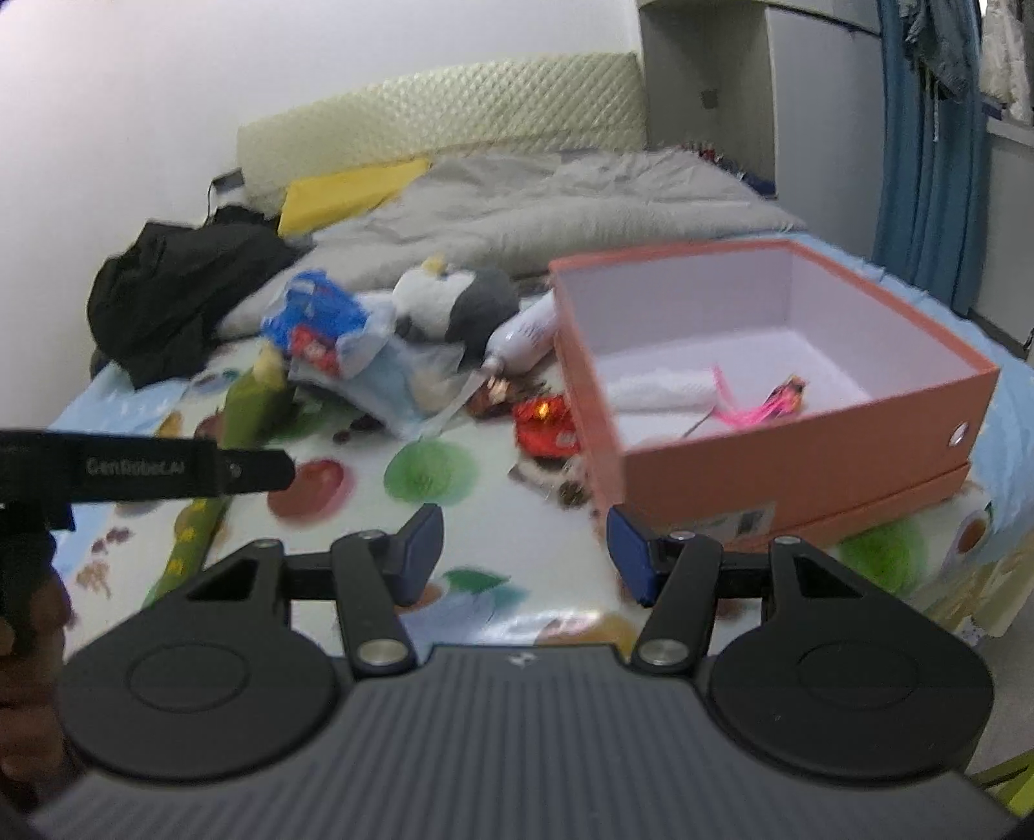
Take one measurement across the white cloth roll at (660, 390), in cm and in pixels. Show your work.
Actual size ≈ 4.0 cm
Edge pixels: (660, 369), (661, 411)
Apparent size = √((661 - 660)² + (411 - 369)²) = 42 px
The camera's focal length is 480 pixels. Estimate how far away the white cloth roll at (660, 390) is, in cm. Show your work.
Distance from the camera = focal length × actual size / apparent size = 480 × 4.0 / 42 = 45.7 cm
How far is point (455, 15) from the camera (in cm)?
158.3
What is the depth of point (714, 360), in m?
0.516
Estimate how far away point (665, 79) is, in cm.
180.2
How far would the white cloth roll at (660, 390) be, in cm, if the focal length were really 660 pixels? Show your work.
Distance from the camera = focal length × actual size / apparent size = 660 × 4.0 / 42 = 62.9 cm
